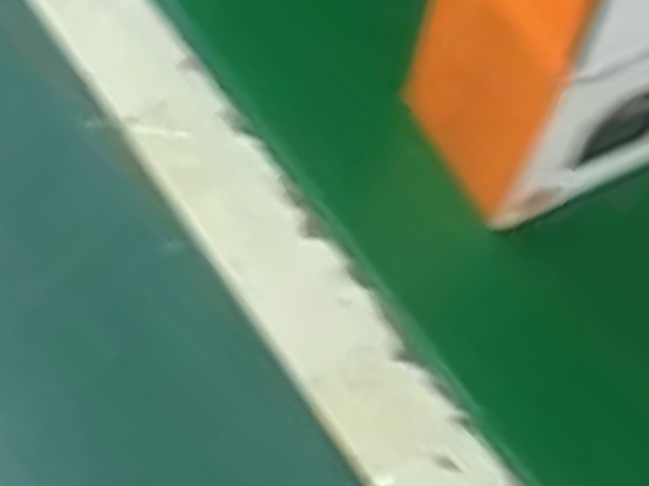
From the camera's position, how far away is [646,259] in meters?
0.629

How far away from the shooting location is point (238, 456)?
0.404m

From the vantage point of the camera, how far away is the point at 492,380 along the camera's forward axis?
62.8 centimetres

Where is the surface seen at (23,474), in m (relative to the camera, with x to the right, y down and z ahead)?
(-0.103, 0.079, 0.405)

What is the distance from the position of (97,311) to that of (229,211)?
2.31 inches

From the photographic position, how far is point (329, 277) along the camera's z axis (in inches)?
16.60

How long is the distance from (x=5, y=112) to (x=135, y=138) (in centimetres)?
5.0

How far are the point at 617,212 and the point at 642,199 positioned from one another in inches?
0.55

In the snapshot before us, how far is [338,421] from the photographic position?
15.89 inches

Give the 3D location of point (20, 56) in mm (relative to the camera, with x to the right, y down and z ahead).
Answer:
(-116, -71, 439)

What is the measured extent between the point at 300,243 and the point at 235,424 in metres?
0.068

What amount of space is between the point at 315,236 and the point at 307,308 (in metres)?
0.027

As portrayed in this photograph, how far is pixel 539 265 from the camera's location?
63.8 centimetres

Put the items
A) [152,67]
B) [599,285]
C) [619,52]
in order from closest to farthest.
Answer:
1. [619,52]
2. [152,67]
3. [599,285]

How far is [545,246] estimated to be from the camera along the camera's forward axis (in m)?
0.638

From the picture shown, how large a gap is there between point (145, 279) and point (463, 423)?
0.118 meters

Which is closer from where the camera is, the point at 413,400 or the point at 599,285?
the point at 413,400

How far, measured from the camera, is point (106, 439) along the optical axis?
1.336ft

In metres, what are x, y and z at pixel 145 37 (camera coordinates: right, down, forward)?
(-0.068, -0.079, 0.447)

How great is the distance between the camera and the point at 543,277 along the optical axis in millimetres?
636

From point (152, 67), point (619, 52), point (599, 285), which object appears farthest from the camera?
point (599, 285)

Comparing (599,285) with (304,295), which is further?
(599,285)

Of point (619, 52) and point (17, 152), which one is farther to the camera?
point (17, 152)
